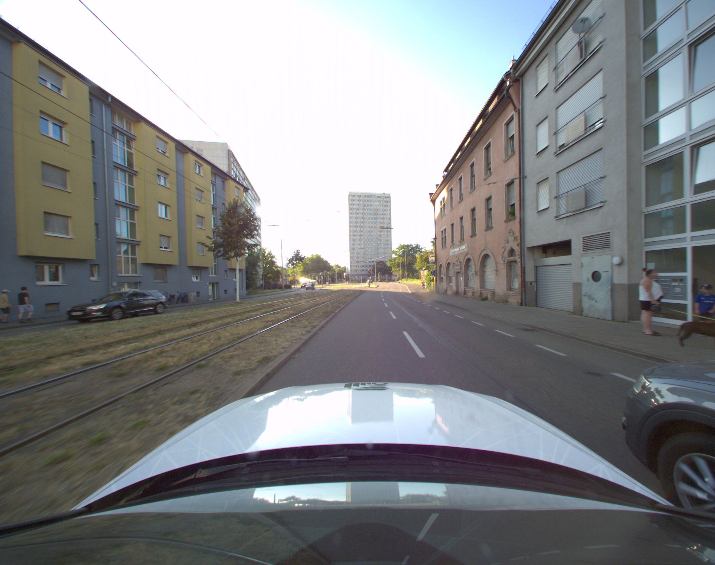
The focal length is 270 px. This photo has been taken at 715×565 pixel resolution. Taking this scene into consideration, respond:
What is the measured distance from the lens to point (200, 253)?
92.9ft

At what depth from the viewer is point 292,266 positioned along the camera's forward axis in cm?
3506

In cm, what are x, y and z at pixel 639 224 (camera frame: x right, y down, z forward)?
(887, -177, 856)

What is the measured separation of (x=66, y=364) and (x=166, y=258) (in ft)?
74.2

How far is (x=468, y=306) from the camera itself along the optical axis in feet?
53.0

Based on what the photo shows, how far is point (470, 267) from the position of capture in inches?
901

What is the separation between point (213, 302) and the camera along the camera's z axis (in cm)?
2834

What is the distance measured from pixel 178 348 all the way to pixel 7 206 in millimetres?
17450

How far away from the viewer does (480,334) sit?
25.9 feet

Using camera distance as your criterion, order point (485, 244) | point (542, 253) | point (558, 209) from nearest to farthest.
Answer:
point (558, 209)
point (542, 253)
point (485, 244)

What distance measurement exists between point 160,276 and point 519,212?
2829 cm

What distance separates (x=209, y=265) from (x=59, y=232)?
45.1ft

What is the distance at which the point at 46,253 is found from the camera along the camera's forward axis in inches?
591

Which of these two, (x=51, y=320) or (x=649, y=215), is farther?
(x=51, y=320)

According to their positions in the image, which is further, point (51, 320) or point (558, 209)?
point (51, 320)

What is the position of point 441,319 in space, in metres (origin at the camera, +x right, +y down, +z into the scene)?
(3.28, 1.60, 11.13)

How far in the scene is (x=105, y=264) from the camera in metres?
18.8

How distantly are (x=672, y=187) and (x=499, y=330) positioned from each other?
23.7 ft

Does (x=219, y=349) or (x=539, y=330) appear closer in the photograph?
(x=219, y=349)

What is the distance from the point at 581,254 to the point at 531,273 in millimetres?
3469

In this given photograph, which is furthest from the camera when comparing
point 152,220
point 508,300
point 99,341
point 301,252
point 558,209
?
point 301,252

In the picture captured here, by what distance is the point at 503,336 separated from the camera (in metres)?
7.58

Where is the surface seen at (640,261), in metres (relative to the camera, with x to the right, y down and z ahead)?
(8.91, -0.62, 8.57)
